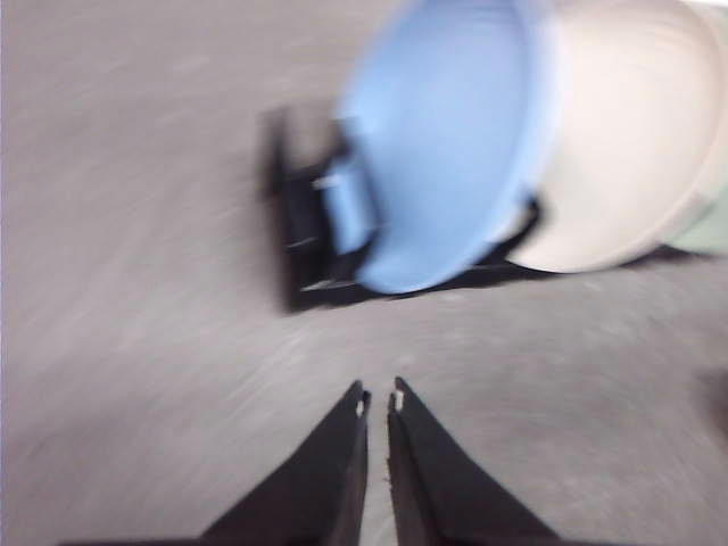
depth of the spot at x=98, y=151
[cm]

It's 41.2 cm away.

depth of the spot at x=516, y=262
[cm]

It's 39.4 cm away.

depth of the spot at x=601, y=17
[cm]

It's 38.0 cm away.

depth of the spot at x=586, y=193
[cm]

It's 38.0 cm away.

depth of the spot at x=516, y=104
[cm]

It's 27.0 cm away.

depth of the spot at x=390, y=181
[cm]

It's 38.4 cm away.

